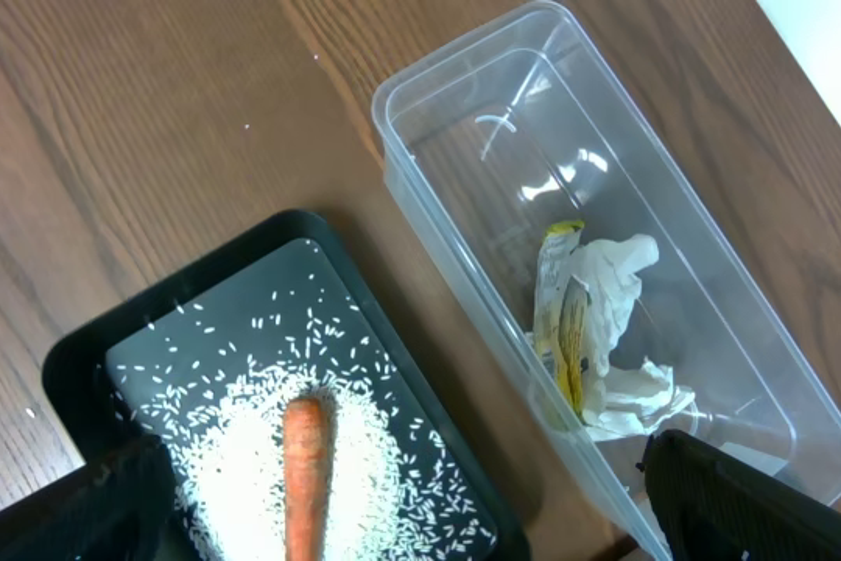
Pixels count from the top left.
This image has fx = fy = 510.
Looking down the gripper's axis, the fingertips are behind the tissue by 0.224 m.
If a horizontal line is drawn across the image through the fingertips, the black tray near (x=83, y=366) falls above it.
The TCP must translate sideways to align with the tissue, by 0.137 m to the right.
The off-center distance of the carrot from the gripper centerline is 0.061 m to the left.
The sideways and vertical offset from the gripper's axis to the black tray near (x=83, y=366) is 0.201 m to the left and 0.114 m down.
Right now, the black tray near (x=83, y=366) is 0.298 m from the gripper tips.
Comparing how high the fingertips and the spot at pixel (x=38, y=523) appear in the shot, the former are higher.
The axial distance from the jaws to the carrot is 0.155 m.
